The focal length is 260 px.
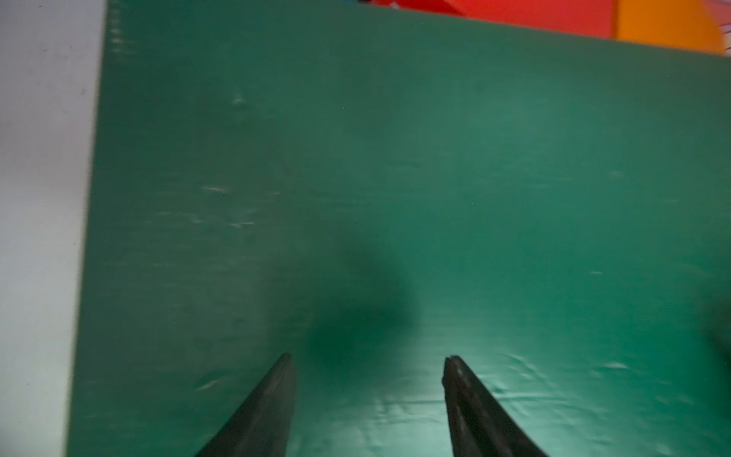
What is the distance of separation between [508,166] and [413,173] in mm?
50

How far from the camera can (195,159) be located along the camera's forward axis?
0.112m

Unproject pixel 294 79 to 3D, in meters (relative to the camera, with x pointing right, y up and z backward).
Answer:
(-0.034, 0.065, -0.121)

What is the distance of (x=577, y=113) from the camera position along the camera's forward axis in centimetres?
13.7

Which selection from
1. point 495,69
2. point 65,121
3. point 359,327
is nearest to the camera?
point 359,327

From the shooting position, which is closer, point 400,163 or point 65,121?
point 400,163

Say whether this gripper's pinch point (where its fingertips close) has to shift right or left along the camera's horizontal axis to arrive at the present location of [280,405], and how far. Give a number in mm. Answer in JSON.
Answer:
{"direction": "left", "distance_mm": 27}

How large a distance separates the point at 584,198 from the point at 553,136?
3.4cm

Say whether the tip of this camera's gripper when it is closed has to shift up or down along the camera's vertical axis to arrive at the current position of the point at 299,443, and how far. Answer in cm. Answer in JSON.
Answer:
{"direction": "down", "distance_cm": 3.2}

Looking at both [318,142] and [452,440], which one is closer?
[452,440]

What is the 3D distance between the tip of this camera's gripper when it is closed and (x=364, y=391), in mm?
19

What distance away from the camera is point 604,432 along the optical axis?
0.391 feet

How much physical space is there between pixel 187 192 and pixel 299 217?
0.049 meters

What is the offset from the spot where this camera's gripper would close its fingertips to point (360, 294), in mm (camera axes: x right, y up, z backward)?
(-3, 22, -16)

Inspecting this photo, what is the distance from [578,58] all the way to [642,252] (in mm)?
104

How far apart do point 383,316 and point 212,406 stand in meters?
0.074

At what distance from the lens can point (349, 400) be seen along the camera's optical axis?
10.6 cm

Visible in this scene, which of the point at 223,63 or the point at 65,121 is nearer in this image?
the point at 223,63

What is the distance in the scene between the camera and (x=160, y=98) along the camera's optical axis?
114 millimetres

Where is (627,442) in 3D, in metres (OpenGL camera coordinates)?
(0.124, -0.096, -0.120)

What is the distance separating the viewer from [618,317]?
0.127 metres

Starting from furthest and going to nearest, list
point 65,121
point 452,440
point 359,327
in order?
point 65,121, point 359,327, point 452,440

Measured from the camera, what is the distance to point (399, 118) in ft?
0.403

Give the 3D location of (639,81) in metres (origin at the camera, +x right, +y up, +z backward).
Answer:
(0.156, 0.077, -0.146)

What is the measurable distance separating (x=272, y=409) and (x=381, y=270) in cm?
6.1

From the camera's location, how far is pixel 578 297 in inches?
4.93

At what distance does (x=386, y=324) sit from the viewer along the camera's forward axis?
0.364 ft
